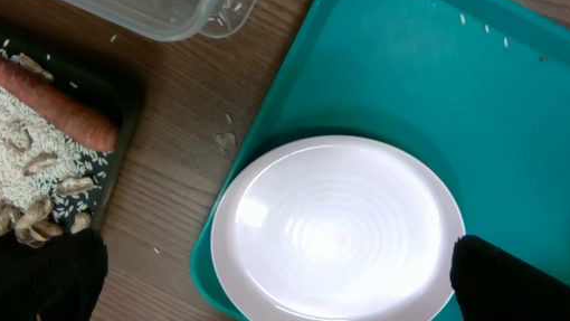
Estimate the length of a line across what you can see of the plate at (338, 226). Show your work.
Actual span ≈ 18.6 cm
Edge pixels: (212, 228), (464, 228)
Apparent span = 464 - 212 = 252 px
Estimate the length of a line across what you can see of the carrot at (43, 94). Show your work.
Actual span ≈ 2.0 cm
Edge pixels: (34, 109), (50, 84)
Apparent span = √((50 - 34)² + (109 - 84)²) = 30 px
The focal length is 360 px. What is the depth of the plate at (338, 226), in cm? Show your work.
Distance = focal length · actual span / apparent span = 360 · 18.6 / 252 = 26.6 cm
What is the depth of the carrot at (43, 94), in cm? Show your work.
Distance = focal length · actual span / apparent span = 360 · 2.0 / 30 = 24.0 cm
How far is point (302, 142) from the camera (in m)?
0.262
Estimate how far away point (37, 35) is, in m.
0.266
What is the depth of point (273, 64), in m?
0.258
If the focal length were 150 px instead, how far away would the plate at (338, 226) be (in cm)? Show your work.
Distance = focal length · actual span / apparent span = 150 · 18.6 / 252 = 11.1 cm
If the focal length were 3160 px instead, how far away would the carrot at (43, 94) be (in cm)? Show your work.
Distance = focal length · actual span / apparent span = 3160 · 2.0 / 30 = 210.7 cm
